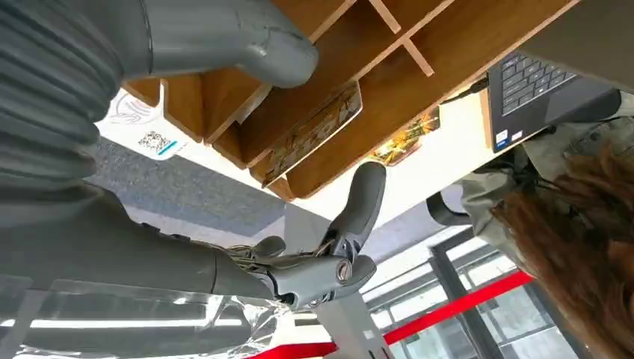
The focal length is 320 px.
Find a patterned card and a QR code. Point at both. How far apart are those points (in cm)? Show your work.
Patterned card: pixel (309, 136), depth ≈ 14.5 cm
QR code: pixel (155, 142), depth ≈ 26.2 cm
Difference in the image plane ≈ 12.9 cm
Depth difference = 26.2 - 14.5 = 11.7 cm
Straight-line distance = √(difference in the image plane² + depth difference²) = √(12.9² + 11.7²) = 17.4 cm
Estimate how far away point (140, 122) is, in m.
0.24
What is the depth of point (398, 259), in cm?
340.7
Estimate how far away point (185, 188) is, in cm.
153.6
